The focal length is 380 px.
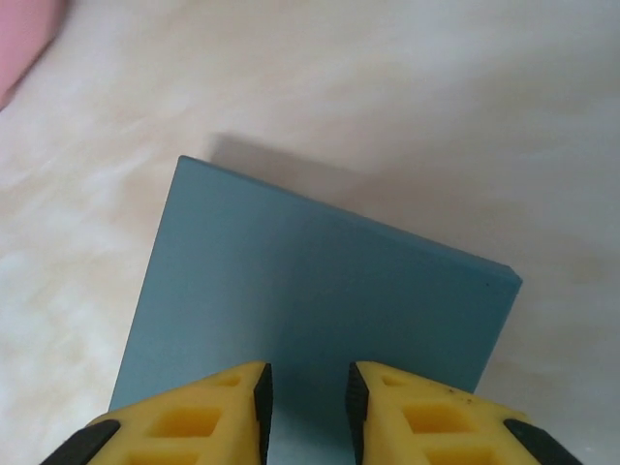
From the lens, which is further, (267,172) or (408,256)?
(267,172)

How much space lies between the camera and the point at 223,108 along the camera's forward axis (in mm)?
118

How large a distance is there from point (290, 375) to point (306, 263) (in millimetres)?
30

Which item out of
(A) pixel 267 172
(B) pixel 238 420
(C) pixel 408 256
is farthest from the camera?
(A) pixel 267 172

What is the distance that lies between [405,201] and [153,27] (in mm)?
99

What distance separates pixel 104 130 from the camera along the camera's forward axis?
0.426ft

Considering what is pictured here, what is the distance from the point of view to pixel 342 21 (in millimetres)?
107

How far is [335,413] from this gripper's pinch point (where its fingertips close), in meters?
0.012

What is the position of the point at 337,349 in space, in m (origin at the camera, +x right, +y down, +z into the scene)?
(0.007, 0.028, 0.096)

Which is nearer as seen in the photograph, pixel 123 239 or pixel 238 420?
pixel 238 420

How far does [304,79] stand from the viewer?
0.362 feet

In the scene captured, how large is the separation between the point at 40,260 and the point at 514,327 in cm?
15.9

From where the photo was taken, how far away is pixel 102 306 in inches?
5.21

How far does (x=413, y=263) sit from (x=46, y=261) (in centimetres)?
13.1

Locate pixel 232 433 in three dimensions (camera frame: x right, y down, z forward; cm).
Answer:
(-1.3, 3.2, 6.1)

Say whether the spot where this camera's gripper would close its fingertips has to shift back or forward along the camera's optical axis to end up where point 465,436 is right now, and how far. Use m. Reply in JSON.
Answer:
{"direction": "back", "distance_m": 0.034}

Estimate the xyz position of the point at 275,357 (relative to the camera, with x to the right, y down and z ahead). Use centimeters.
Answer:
(-0.9, 3.2, 10.0)

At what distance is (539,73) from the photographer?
9.4 centimetres

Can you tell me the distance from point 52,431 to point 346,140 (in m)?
0.149

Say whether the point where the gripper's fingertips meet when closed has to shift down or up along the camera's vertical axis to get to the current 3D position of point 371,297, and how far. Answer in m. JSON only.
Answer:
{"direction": "up", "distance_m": 0.020}

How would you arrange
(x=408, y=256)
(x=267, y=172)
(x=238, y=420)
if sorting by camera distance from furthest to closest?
(x=267, y=172) > (x=408, y=256) > (x=238, y=420)

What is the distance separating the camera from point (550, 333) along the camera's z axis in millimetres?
95

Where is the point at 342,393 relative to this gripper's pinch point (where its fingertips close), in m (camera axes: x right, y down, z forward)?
(0.008, 0.004, 0.003)

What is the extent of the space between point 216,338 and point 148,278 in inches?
1.03

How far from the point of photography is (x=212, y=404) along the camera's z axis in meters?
0.070

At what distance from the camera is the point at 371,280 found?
0.093 m

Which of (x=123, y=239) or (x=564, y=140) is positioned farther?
(x=123, y=239)
